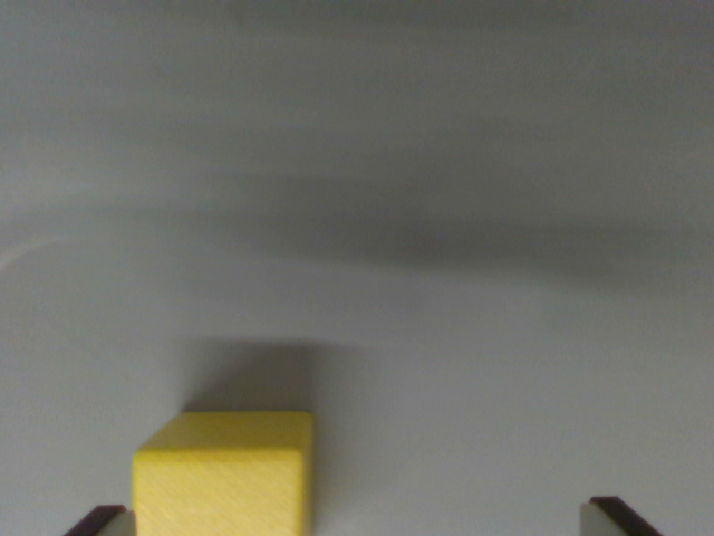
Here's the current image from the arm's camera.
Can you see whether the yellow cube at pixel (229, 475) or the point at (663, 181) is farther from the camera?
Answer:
The point at (663, 181).
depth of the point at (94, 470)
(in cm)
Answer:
22.3 centimeters.
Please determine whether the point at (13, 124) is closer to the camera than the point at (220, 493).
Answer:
No.
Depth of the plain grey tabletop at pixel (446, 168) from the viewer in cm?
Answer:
22.1 centimeters.
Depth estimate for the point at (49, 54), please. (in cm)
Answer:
21.8 centimeters.
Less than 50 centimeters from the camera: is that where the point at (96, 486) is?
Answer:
Yes.
